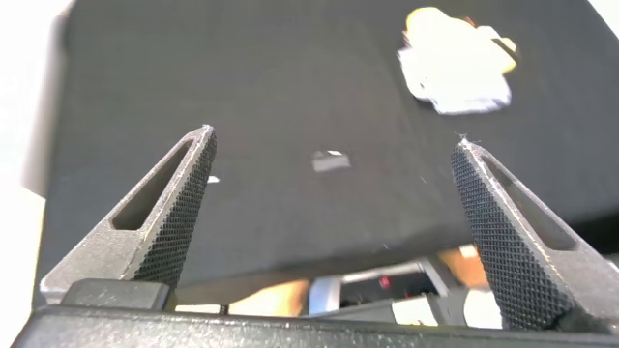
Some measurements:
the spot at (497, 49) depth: 563 mm
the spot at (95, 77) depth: 571 mm
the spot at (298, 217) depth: 488 mm
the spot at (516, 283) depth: 84 mm
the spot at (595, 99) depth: 658 mm
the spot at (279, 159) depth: 530 mm
